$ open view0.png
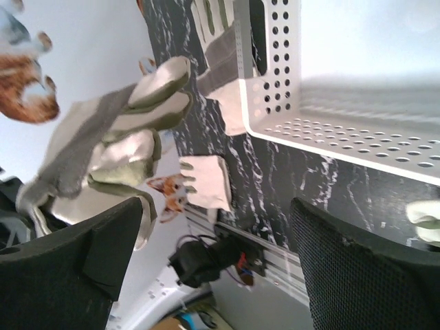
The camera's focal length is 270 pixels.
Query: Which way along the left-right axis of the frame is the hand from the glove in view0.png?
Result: Right
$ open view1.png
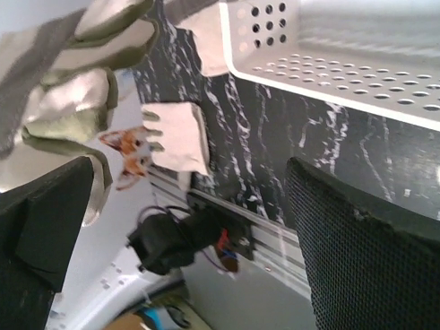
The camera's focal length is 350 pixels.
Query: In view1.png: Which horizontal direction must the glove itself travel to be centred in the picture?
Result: Right
